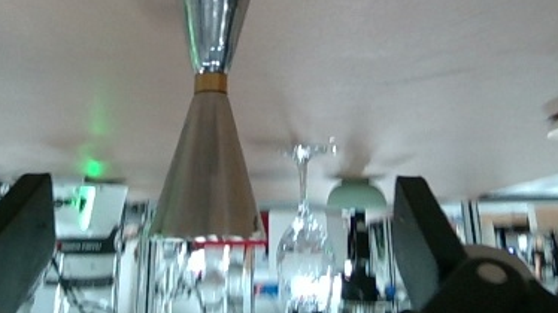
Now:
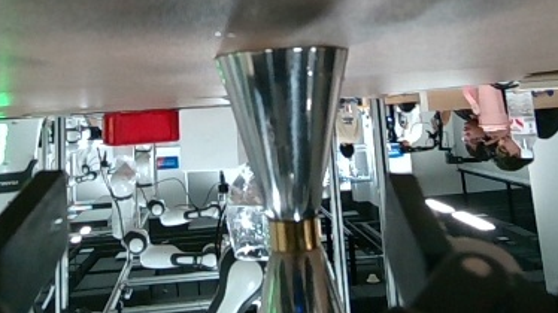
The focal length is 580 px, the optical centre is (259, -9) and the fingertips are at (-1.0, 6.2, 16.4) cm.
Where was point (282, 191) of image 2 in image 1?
[200, 53]
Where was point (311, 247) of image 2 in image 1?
[216, 91]
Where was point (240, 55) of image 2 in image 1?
out of view
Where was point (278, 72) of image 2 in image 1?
out of view
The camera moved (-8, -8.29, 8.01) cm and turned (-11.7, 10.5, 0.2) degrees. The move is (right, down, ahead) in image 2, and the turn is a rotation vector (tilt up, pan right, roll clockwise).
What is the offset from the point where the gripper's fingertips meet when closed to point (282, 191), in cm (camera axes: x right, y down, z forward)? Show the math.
In image 1: (200, 53)
Lens distortion: small
With the camera's turn undone = (200, 53) rotated by (11.7, -10.5, -0.2) degrees = (89, -66)
Disparity in y = -66 − 191 = -257 px
Pixels from centre = -66 − (-9) = -57 px
Depth = (focal length × move down − pixels from centre × move ahead) ÷ disparity = (580 × (-8.29) − (-57) × 8.01) ÷ (-257) = (-4808.2 − (-456.57)) ÷ (-257) = -4351.63 ÷ (-257) = 16.9 cm
Right of the camera = (x − centre x) × depth ÷ focal length = (282 − 259) × 16.9 ÷ 580 = 0.7 cm
Down from the camera = (y − centre y) × depth ÷ focal length = (191 − (-9)) × 16.9 ÷ 580 = 5.8 cm
Offset = (right, down, depth) − fingertips = (0.7, 5.8, 16.9) − (-1.0, 6.2, 16.4) = (1.7, -0.4, 0.5) cm
If I closed now, would that point be between the fingertips? maybe
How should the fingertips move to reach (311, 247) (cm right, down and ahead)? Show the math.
In image 1: (216, 91)
Lens distortion: small
With the camera's turn undone = (216, 91) rotated by (11.7, -10.5, -0.2) degrees = (108, -27)
Disparity in y = -27 − 247 = -274 px
Pixels from centre = -27 − (-9) = -18 px
Depth = (focal length × move down − pixels from centre × move ahead) ÷ disparity = (580 × (-8.29) − (-18) × 8.01) ÷ (-274) = (-4808.2 − (-144.18)) ÷ (-274) = -4664.02 ÷ (-274) = 17.0 cm
Right of the camera = (x − centre x) × depth ÷ focal length = (311 − 259) × 17.0 ÷ 580 = 1.5 cm
Down from the camera = (y − centre y) × depth ÷ focal length = (247 − (-9)) × 17.0 ÷ 580 = 7.5 cm
Offset = (right, down, depth) − fingertips = (1.5, 7.5, 17.0) − (-1.0, 6.2, 16.4) = (2.5, 1.3, 0.6) cm
If I closed now, would that point be between the fingertips? maybe
